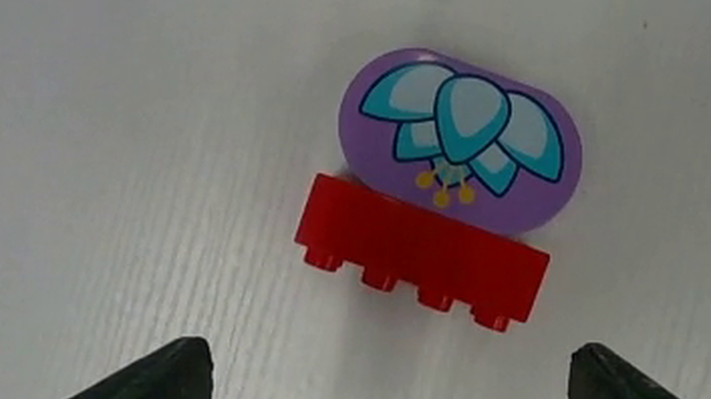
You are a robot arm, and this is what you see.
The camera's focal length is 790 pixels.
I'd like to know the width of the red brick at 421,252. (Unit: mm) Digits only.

19

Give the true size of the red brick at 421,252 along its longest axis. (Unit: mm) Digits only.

64

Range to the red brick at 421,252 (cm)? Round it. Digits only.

20

